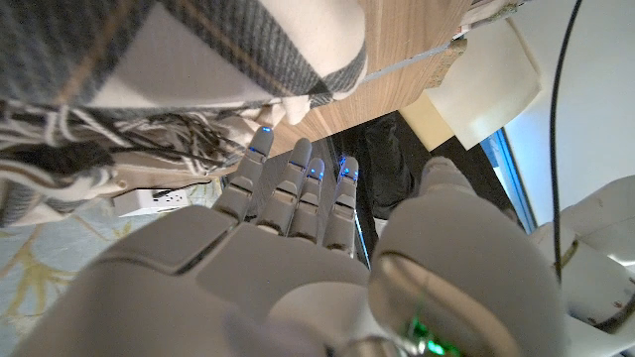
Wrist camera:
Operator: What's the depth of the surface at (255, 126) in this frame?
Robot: 11.2 in.
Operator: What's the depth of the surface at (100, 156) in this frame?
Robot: 6.4 in.
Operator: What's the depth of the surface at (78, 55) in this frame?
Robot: 4.4 in.
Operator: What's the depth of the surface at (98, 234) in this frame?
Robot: 18.4 in.
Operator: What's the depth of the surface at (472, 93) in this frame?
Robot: 58.7 in.
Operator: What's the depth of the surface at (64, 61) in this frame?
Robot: 4.3 in.
